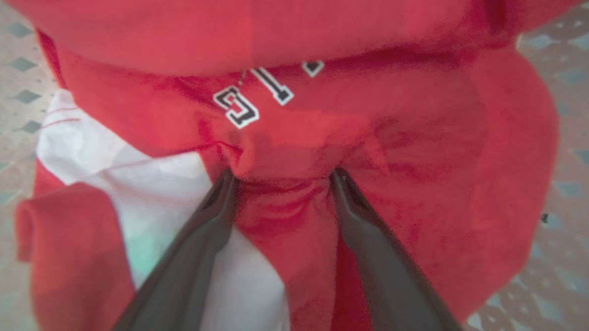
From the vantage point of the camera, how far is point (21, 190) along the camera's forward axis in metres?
0.105

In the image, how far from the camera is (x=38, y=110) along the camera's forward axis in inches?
4.20

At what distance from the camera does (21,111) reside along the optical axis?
3.97 inches

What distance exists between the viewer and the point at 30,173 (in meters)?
0.107

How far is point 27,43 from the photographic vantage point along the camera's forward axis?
0.313ft

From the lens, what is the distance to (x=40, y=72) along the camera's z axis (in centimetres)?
10.3

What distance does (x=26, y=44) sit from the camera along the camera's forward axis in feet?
0.313

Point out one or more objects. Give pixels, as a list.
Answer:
- clothing [422,137]

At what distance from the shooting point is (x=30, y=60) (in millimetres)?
98
